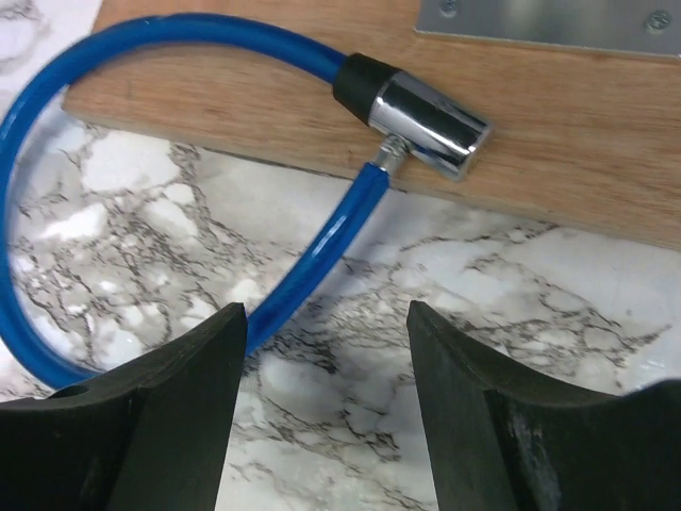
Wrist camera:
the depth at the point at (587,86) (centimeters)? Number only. 15.7
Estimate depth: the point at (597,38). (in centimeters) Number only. 15.6
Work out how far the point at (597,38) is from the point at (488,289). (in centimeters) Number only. 10.3
